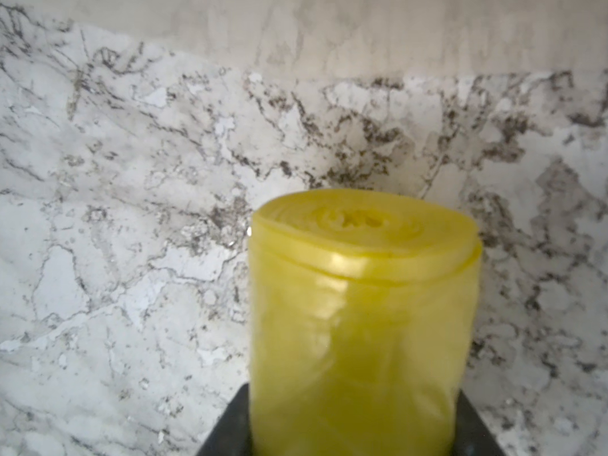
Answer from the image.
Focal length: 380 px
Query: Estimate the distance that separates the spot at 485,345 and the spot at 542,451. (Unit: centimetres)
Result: 3.2 centimeters
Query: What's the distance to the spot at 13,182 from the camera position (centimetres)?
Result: 14.7 centimeters
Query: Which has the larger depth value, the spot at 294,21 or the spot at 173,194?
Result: the spot at 173,194
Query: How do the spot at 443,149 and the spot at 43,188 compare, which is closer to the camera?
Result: the spot at 443,149
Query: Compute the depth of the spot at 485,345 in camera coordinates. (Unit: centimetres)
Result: 10.5 centimeters
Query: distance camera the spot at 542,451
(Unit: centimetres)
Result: 10.7 centimeters
